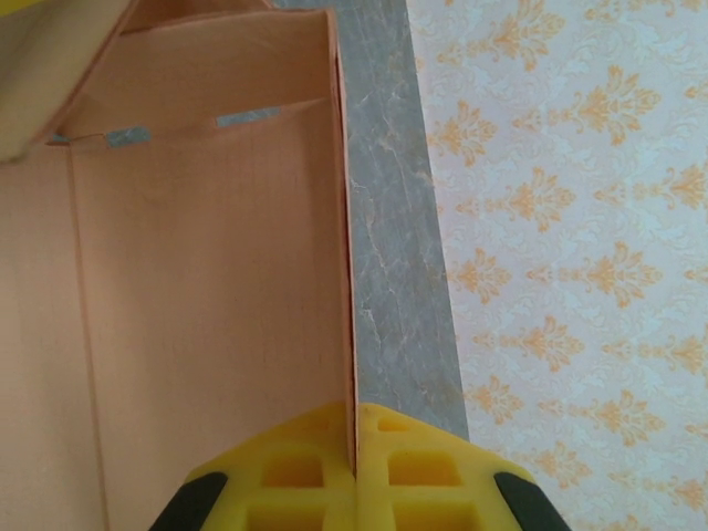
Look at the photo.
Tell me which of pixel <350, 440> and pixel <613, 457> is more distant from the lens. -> Pixel <613, 457>.
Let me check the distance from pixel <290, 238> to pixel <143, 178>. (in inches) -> 1.7 inches.
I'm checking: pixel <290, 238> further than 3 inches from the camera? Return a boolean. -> True
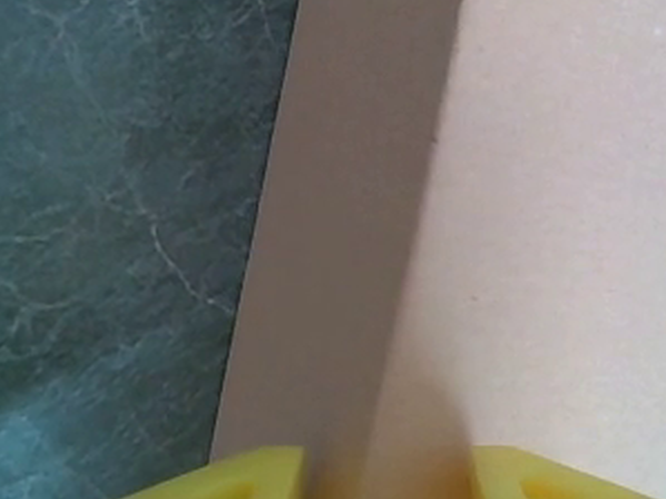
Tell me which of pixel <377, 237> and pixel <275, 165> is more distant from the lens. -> Pixel <275, 165>.
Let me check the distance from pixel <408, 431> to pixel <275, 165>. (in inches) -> 1.6 inches.
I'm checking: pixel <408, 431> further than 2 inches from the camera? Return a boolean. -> True
